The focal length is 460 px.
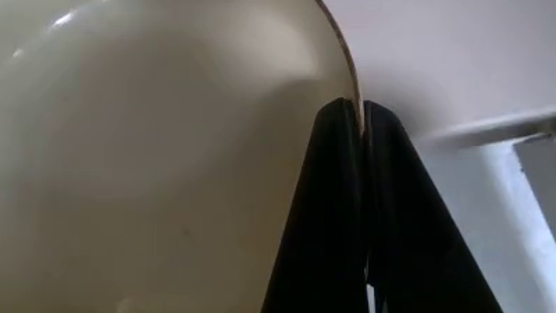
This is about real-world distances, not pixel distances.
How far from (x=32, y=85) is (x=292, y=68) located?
0.103m

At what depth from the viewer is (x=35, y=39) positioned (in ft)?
0.600

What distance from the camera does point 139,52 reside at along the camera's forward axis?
0.597 feet

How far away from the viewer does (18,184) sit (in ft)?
0.614

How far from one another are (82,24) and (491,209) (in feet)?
1.623

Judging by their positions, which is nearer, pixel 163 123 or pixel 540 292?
pixel 163 123

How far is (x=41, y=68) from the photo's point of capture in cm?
18.6

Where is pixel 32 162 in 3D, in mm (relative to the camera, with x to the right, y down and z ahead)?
(-95, 2, 188)

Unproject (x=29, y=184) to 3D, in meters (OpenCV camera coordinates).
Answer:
(-0.096, 0.010, 0.188)

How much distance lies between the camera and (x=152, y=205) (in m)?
0.186

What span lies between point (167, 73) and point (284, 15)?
0.173 ft

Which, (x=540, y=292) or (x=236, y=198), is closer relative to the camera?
(x=236, y=198)

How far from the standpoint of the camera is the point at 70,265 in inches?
7.27

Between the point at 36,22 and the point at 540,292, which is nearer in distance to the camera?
the point at 36,22

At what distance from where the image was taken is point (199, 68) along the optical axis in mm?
179

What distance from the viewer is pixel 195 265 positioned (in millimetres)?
181

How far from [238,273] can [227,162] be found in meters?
0.042

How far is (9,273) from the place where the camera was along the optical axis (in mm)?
179

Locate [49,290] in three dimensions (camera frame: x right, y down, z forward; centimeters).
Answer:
(-8.4, 4.9, 18.1)
